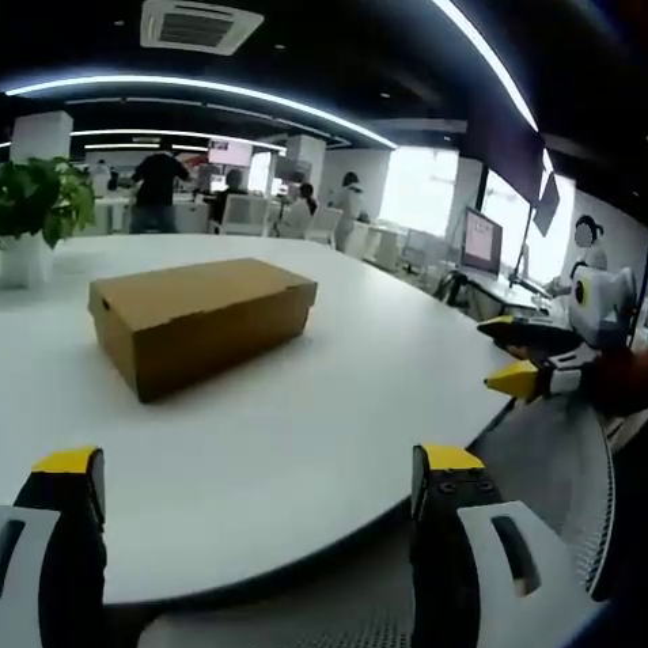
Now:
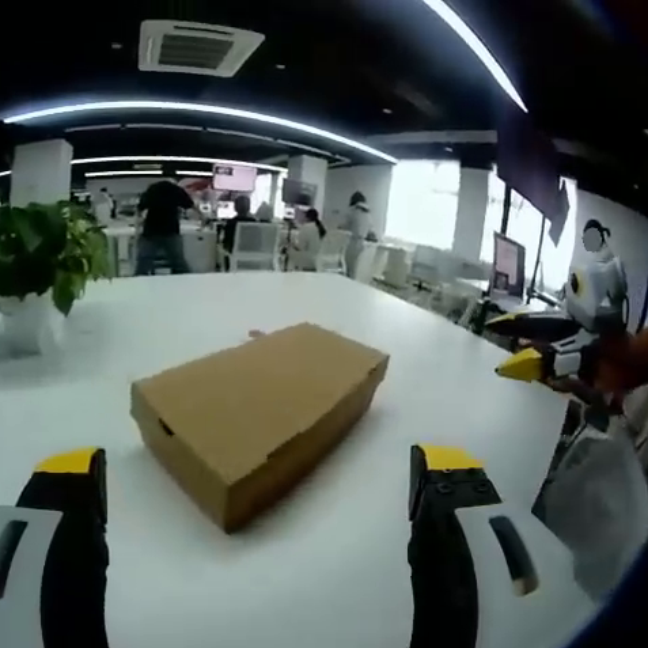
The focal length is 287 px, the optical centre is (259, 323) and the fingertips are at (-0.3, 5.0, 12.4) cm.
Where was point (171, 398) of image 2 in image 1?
[117, 289]
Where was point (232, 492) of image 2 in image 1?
[139, 345]
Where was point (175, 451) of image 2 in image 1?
[110, 324]
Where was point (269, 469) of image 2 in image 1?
[180, 343]
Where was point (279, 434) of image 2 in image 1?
[188, 310]
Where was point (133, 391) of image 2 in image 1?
[91, 288]
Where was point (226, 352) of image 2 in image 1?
[174, 268]
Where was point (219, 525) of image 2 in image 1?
[136, 392]
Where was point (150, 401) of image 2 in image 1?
[101, 290]
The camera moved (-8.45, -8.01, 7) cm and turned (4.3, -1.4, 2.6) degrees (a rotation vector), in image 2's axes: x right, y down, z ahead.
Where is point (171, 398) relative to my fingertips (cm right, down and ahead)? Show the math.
In image 1: (117, 289)
Lens distortion: too large to triangulate
Estimated depth ≈ 25.5 cm
Right of the camera ≈ -8.3 cm
Down from the camera ≈ 7.1 cm
Offset = (right, down, depth) - fingertips = (-8.3, 7.1, 25.5) - (-0.3, 5.0, 12.4) = (-8.0, 2.1, 13.1) cm
Between the fingers? no
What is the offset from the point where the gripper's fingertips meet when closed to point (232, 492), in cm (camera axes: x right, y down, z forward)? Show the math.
In image 1: (139, 345)
Lens distortion: too large to triangulate
Estimated depth ≈ 18.0 cm
Right of the camera ≈ -1.9 cm
Down from the camera ≈ 12.2 cm
Offset = (right, down, depth) - fingertips = (-1.9, 12.2, 18.0) - (-0.3, 5.0, 12.4) = (-1.6, 7.2, 5.6) cm
Between the fingers? no
